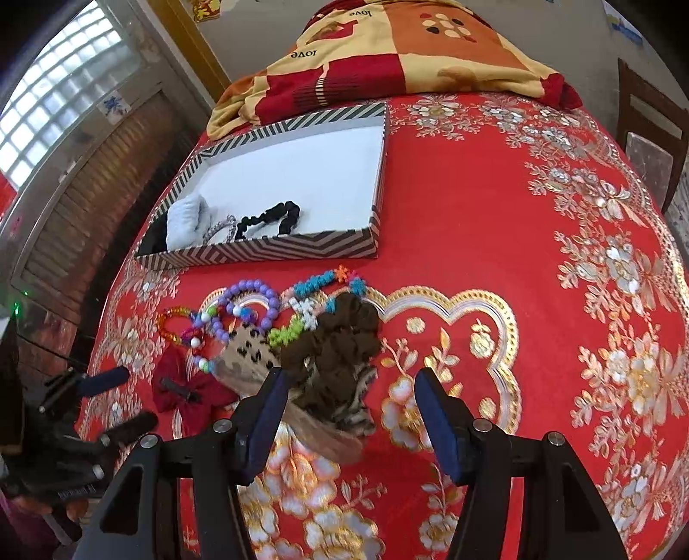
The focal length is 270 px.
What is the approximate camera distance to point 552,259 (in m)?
0.17

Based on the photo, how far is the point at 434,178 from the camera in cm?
23.1

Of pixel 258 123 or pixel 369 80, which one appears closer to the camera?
pixel 369 80

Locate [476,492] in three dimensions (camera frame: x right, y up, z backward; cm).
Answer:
(3.2, -4.7, -4.8)

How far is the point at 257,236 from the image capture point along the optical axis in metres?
0.26

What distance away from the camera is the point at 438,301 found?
7.09 inches

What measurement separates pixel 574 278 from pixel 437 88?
359 millimetres

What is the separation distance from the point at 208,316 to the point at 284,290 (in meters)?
0.07

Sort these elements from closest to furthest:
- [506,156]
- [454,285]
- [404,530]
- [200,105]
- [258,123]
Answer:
[404,530] → [454,285] → [506,156] → [258,123] → [200,105]

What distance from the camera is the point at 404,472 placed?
0.14m

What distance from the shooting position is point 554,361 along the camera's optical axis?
0.453 ft

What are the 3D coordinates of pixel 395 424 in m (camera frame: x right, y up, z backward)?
(0.031, -0.075, -0.155)

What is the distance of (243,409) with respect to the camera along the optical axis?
0.282 ft

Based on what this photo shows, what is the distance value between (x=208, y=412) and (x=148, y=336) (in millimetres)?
156

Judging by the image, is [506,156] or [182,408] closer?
[182,408]

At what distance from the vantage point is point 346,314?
167 millimetres

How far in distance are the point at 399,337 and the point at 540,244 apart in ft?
0.47

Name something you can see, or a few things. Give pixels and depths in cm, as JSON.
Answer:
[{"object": "leopard-print bow", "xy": [340, 345], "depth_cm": 16.3}]
